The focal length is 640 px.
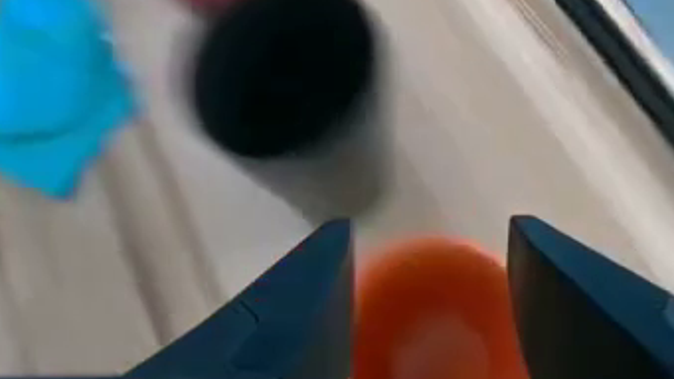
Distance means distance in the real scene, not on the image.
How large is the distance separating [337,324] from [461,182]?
42.3 cm

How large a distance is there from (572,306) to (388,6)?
1.646ft

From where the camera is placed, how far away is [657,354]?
0.06 metres

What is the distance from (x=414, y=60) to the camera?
0.53 m

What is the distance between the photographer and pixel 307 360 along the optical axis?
0.07 m

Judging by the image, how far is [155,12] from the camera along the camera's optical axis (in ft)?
1.91

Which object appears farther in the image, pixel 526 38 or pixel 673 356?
pixel 526 38

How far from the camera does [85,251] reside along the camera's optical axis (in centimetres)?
52.9

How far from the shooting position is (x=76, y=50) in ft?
1.87

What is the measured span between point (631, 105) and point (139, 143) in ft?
1.32

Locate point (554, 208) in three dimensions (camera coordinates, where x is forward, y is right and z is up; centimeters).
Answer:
(47.8, 16.5, -1.4)

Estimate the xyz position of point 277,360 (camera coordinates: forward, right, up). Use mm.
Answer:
(62, -5, -16)

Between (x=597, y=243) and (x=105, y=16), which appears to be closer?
(x=597, y=243)

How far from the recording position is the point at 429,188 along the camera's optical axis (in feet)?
1.63

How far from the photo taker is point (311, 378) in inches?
2.73

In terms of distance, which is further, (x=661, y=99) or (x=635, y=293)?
(x=661, y=99)

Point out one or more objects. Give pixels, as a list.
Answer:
- red-orange cup (421, 356)

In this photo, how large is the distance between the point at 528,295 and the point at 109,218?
1.597 feet
